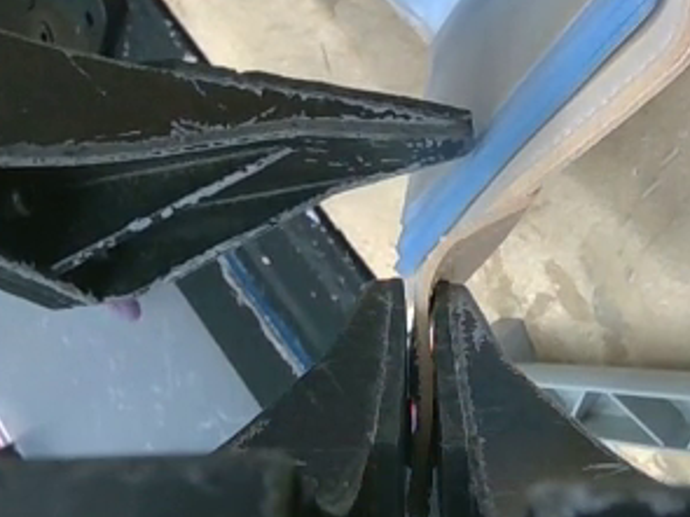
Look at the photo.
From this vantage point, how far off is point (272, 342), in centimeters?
About 36.6 cm
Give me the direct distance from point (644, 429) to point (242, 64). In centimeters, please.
About 18.3 cm
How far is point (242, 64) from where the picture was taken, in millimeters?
About 319 mm
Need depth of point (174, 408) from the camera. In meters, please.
About 0.470 m
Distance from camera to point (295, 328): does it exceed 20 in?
No
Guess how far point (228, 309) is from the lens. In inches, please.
About 15.1 in
